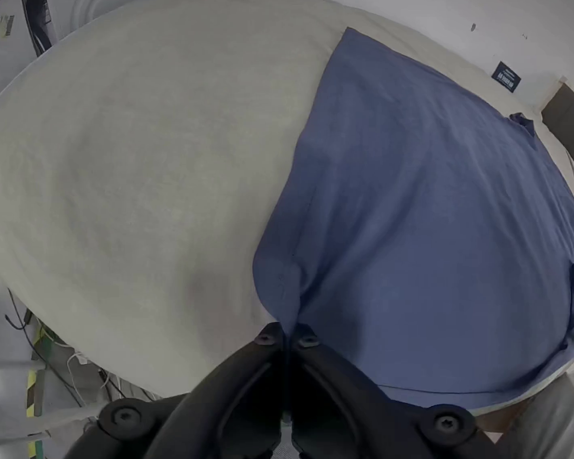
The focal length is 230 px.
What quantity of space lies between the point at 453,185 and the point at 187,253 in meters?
0.243

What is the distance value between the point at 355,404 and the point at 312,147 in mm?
169

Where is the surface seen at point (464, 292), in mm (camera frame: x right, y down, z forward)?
(152, 55, 155)

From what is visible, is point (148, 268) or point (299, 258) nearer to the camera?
point (148, 268)

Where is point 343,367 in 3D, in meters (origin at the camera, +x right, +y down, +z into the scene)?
(0.021, 0.052, 0.075)

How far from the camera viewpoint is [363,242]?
0.509ft

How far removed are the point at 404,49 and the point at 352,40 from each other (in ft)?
0.545

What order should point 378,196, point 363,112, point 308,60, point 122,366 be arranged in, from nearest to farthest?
point 122,366 < point 378,196 < point 363,112 < point 308,60

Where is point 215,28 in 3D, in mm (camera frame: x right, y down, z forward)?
(-113, -310, 255)

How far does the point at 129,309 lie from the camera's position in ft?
0.340

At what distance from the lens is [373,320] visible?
141mm

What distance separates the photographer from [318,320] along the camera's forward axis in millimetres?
138

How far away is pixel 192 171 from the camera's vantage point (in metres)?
0.142

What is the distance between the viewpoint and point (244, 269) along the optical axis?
0.122 m

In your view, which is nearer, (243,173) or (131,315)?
(131,315)

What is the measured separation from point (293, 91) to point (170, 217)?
160 mm

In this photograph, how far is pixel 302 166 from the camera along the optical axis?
0.164 meters

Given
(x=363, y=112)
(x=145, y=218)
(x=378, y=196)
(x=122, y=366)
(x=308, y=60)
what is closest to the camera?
(x=122, y=366)

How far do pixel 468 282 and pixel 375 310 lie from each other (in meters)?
0.101

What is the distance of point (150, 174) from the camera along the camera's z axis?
0.137 meters

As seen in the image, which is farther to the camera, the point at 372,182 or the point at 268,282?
the point at 372,182

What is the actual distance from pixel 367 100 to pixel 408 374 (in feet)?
0.865

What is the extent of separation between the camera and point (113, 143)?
14.3 centimetres
